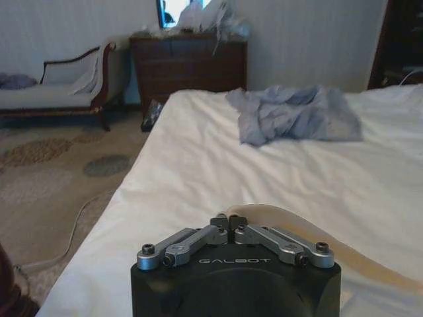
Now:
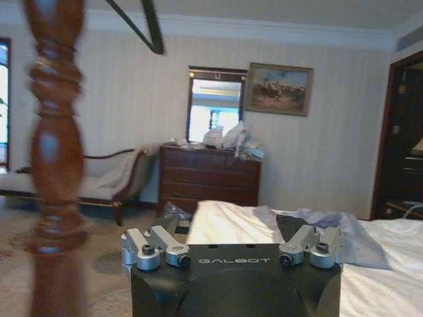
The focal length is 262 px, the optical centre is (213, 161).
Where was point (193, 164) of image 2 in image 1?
[171, 54]
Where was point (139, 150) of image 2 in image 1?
[105, 46]
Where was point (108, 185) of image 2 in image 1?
[84, 90]
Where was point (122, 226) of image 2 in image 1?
[110, 131]
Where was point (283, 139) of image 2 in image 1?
[272, 9]
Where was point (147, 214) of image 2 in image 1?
[134, 117]
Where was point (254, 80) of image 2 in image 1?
out of view
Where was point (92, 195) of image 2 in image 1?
[70, 103]
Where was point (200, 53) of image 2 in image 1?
out of view
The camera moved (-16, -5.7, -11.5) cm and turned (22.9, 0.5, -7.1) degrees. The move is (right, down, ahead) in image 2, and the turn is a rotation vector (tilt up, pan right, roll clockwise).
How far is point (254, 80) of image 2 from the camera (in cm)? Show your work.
Match in image 1: out of view, so can't triangulate
Depth by eye ≈ 332.3 cm
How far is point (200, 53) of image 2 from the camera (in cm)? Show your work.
Match in image 1: out of view, so can't triangulate
Depth by eye ≈ 330.8 cm
